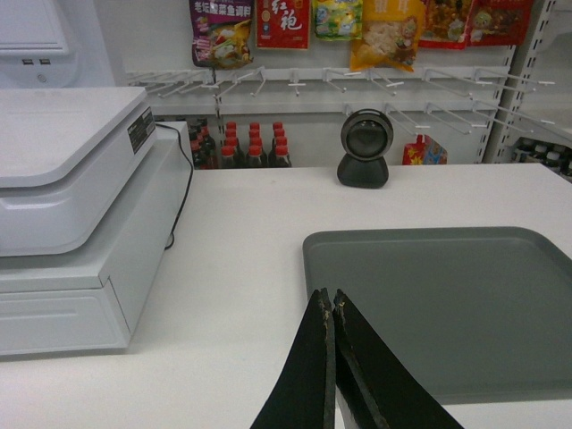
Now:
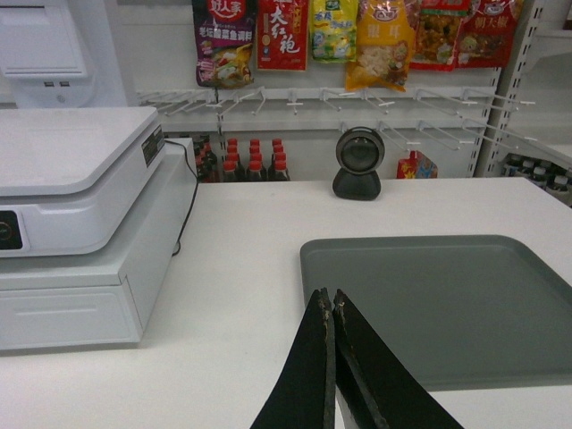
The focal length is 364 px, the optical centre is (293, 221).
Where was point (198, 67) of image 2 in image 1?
[194, 45]
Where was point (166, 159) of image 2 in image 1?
[157, 144]
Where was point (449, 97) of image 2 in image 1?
[460, 78]
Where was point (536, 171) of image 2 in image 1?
[549, 156]
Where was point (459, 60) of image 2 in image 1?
[472, 37]
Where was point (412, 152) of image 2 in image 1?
[419, 136]
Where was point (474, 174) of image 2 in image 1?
[482, 160]
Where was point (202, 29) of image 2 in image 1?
[197, 3]
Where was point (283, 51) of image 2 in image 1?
[284, 28]
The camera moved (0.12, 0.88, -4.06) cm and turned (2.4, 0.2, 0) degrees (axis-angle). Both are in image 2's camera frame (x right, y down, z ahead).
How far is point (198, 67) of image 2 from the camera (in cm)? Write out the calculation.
Match in image 1: (194, 45)
Lens distortion: small
Without the rotation = (194, 45) rotated by (-2.4, -0.2, 0) degrees = (195, 63)
Parallax in y = 63 − 67 = -4 px, too small to triangulate
Estimated depth ≈ 101.1 cm
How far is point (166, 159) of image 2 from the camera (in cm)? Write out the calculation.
Match in image 1: (157, 144)
Lens distortion: small
Without the rotation = (157, 144) rotated by (-2.4, -0.2, 0) degrees = (157, 160)
Parallax in x = 157 − 166 = -9 px, too small to triangulate
Estimated depth ≈ 59.2 cm
